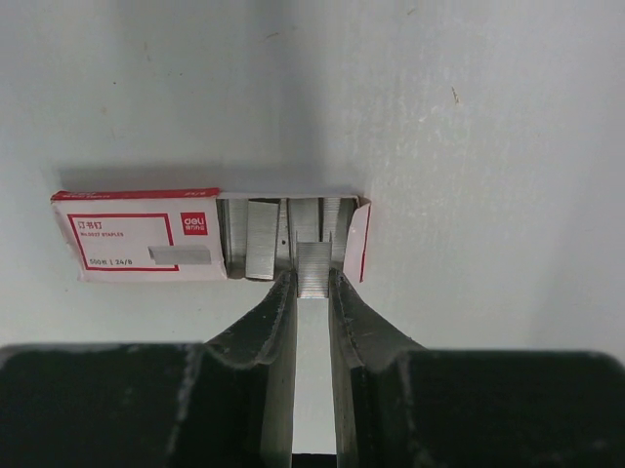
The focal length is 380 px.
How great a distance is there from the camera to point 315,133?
0.471 ft

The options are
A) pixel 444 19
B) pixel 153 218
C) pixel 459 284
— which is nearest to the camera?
pixel 444 19

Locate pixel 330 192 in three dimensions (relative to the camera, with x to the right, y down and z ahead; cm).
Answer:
(0.5, -1.8, 15.4)

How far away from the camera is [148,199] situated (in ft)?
0.477

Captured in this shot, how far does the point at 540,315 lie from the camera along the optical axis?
0.177m

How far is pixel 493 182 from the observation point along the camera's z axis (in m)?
0.150

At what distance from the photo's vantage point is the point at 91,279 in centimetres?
16.2

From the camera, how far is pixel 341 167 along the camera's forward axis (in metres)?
0.149

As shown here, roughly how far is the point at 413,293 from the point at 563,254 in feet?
0.216

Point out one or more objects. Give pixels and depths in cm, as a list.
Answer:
- red-and-white staple box [136,235]: 15.1 cm

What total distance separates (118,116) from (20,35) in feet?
0.128

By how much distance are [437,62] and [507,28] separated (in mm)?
24

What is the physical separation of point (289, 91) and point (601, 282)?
15.8cm

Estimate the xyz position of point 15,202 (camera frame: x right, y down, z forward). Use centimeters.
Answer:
(-12.7, -1.5, 15.8)

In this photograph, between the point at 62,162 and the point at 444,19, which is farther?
the point at 62,162

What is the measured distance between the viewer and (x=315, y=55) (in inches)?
5.18

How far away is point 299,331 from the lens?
18.6cm

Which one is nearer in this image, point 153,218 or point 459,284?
point 153,218
